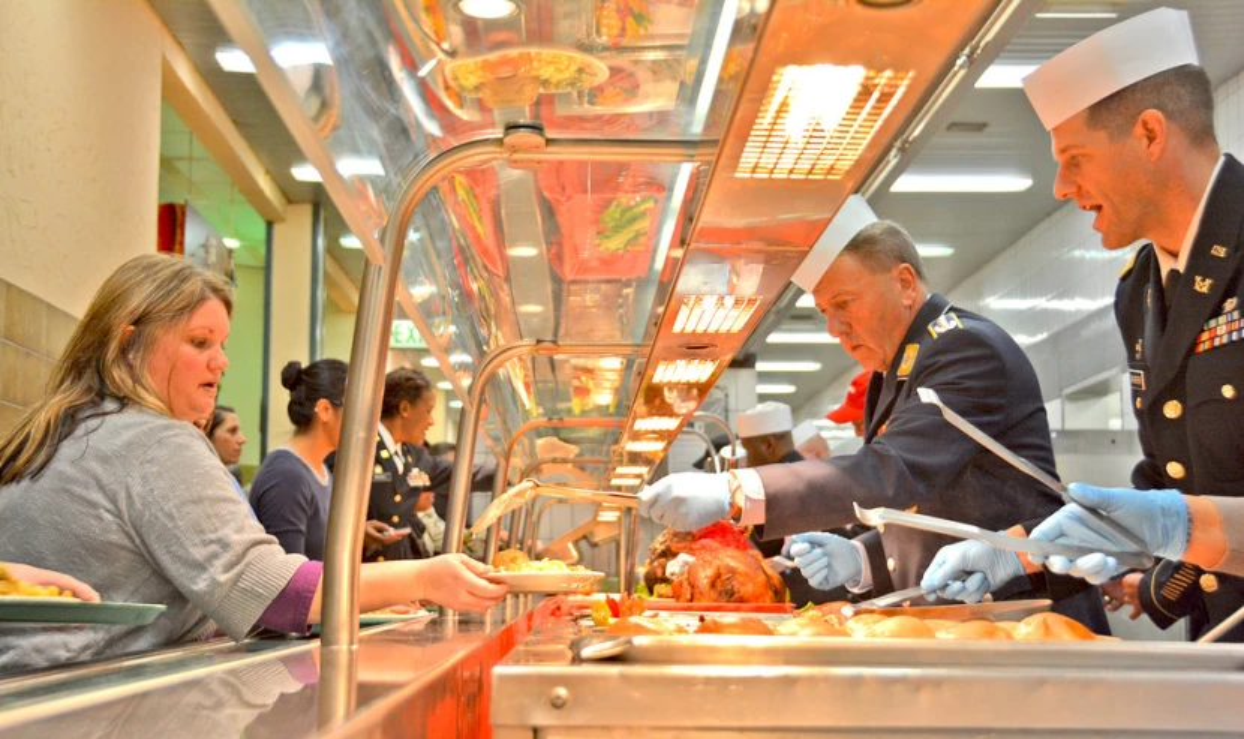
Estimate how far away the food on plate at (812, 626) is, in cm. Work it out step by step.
Endpoints: (775, 629), (846, 630)
True size ≈ 7.5 cm
Size in pixels = sqrt((846 - 775)^2 + (630 - 629)^2) = 71 px
Focal length ≈ 1180 px
Depth = focal length * true size / size in pixels = 1180 * 7.5 / 71 = 124.6 cm
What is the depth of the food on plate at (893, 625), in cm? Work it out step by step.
Endpoints: (855, 629), (935, 630)
True size ≈ 7.6 cm
Size in pixels = sqrt((935 - 855)^2 + (630 - 629)^2) = 80 px
Depth = focal length * true size / size in pixels = 1180 * 7.6 / 80 = 112.1 cm
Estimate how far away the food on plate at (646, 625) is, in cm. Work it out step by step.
Endpoints: (605, 629), (683, 626)
True size ≈ 8.0 cm
Size in pixels = sqrt((683 - 605)^2 + (629 - 626)^2) = 78 px
Depth = focal length * true size / size in pixels = 1180 * 8.0 / 78 = 121.0 cm
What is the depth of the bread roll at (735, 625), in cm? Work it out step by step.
Endpoints: (695, 629), (772, 629)
True size ≈ 7.6 cm
Size in pixels = 772 - 695 = 77 px
Depth = focal length * true size / size in pixels = 1180 * 7.6 / 77 = 116.5 cm
